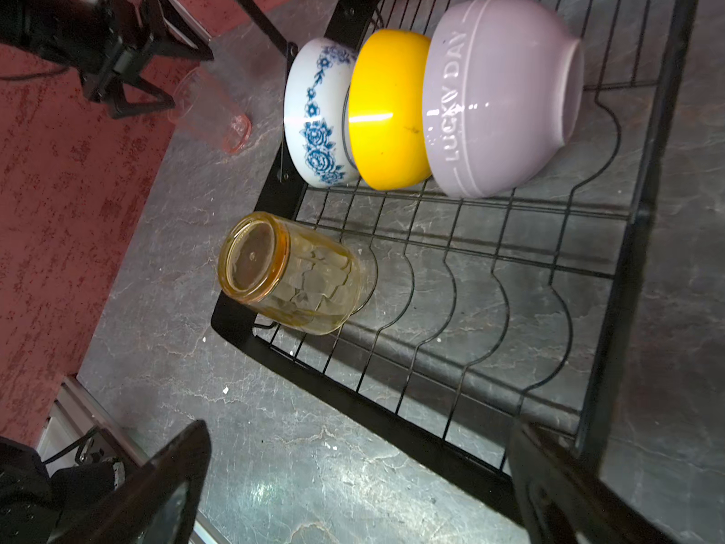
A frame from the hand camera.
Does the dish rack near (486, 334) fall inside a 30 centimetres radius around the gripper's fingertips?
Yes
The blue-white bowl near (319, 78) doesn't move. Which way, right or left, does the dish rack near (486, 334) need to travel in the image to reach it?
left
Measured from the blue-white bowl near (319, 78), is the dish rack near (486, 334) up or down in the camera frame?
down
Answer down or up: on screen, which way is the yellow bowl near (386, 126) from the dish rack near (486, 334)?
up
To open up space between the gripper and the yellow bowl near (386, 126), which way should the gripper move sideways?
left
